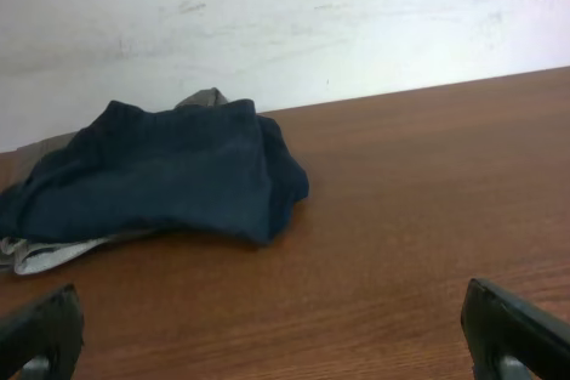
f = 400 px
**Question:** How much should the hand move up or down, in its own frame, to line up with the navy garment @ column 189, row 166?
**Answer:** You'd move 10.9 centimeters down.

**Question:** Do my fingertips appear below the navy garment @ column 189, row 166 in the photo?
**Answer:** Yes.

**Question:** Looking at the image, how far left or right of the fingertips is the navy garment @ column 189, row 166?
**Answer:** It comes to 8.8 centimeters to the left.

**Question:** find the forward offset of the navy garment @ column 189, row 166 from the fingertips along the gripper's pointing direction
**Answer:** 29.0 centimeters forward.

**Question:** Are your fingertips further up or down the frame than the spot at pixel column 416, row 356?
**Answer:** The fingertips are further up in the frame.

